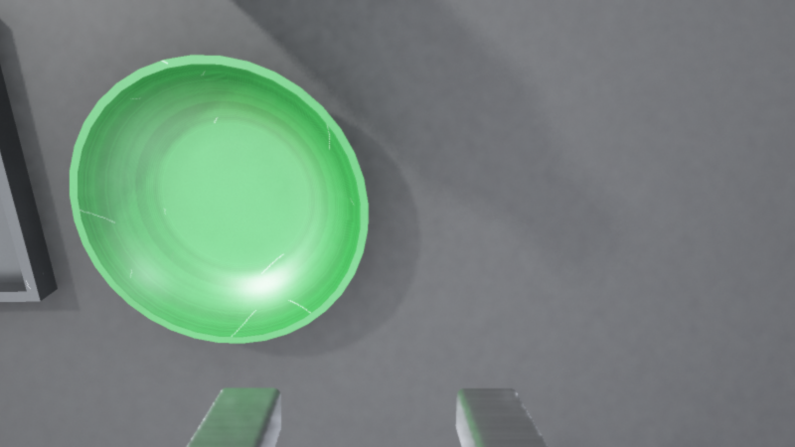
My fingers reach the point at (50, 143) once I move 13.8 cm to the left, 5.9 cm up and 12.8 cm forward.
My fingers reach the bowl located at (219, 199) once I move 6.5 cm to the left, 3.5 cm up and 12.4 cm forward.
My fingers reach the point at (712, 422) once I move 17.0 cm to the right, 7.8 cm down and 13.6 cm forward.
